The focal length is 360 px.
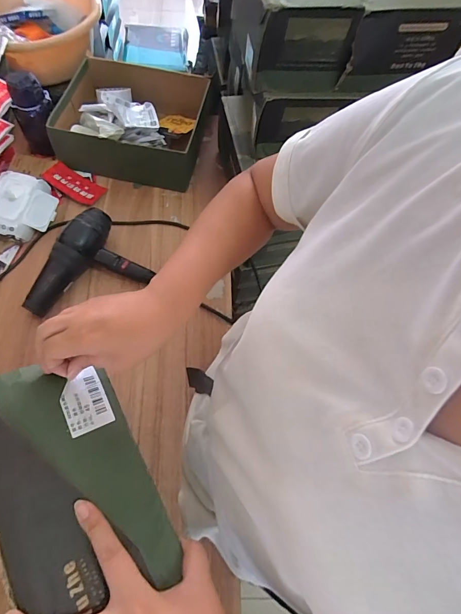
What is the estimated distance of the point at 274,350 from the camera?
0.880 ft

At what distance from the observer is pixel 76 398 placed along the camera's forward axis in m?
0.346

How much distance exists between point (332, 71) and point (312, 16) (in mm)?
97

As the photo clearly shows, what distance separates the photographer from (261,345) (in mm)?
280

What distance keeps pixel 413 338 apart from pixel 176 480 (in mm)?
531

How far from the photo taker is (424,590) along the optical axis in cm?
18.8

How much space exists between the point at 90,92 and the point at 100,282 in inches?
19.15

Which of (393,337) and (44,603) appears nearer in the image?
(393,337)

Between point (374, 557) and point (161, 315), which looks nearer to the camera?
point (374, 557)

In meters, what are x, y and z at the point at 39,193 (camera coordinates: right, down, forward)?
(-0.422, -0.254, 0.726)

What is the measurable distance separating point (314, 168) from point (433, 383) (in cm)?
19.8

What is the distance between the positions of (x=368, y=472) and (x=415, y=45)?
2.070 ft

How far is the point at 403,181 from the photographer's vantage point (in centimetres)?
22.8

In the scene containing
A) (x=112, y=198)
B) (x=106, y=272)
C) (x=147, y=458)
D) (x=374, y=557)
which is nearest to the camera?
(x=374, y=557)

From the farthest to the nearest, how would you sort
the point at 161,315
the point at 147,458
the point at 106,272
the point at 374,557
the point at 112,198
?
1. the point at 112,198
2. the point at 106,272
3. the point at 147,458
4. the point at 161,315
5. the point at 374,557

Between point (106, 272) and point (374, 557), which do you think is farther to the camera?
point (106, 272)

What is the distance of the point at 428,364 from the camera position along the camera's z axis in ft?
0.621

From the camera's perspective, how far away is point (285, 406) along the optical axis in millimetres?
255

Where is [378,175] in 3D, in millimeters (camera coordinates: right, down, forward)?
(99, -91, 243)

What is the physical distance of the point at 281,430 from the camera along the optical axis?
0.839 feet

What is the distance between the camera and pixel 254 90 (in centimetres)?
57.0

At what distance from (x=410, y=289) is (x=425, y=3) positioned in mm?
564

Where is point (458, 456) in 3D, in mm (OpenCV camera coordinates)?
(101, 66, 181)
